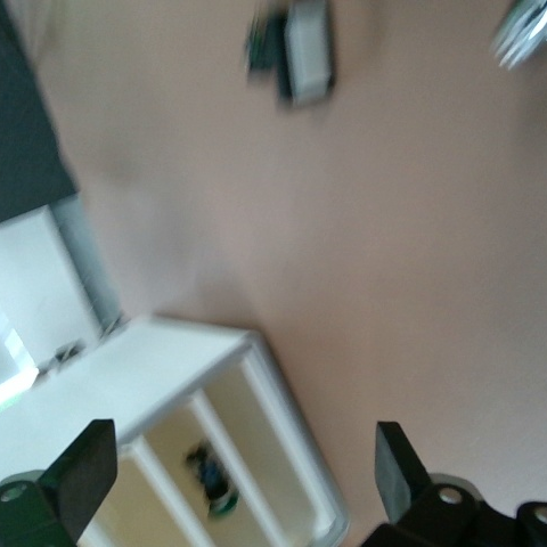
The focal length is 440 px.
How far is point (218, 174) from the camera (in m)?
0.39
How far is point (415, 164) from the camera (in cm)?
23.9
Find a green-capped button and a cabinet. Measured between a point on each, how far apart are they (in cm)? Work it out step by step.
Green-capped button: pixel (214, 488), depth ~ 50.5 cm
Cabinet: pixel (166, 376), depth ~ 44.9 cm
Difference across the image ~ 14.7 cm
Depth difference = 50.5 - 44.9 = 5.6 cm
Distance = sqrt(difference across the image**2 + depth difference**2) = sqrt(14.7**2 + 5.6**2) = 15.7 cm
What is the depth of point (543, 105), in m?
0.18
